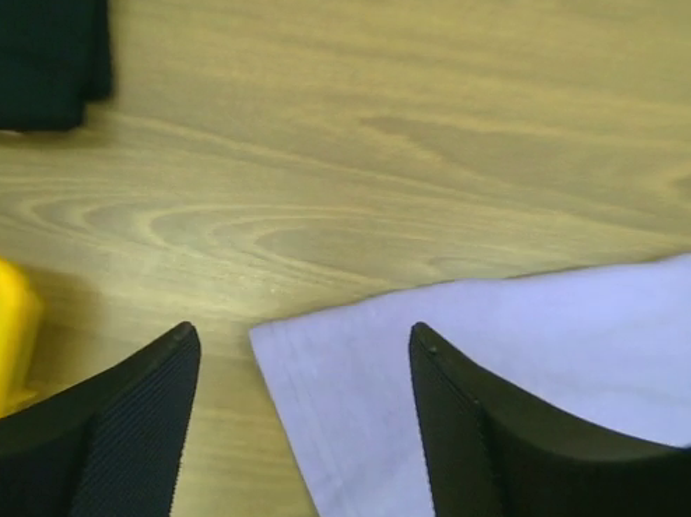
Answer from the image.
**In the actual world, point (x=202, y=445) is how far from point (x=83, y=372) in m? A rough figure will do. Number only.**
0.07

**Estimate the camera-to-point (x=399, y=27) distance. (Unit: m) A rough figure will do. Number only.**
0.32

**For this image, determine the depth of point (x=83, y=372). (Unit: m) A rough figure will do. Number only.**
0.28

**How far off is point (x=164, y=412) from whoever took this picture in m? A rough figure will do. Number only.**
0.12

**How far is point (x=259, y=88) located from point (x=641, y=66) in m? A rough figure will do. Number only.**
0.23

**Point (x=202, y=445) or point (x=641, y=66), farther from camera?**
point (x=641, y=66)

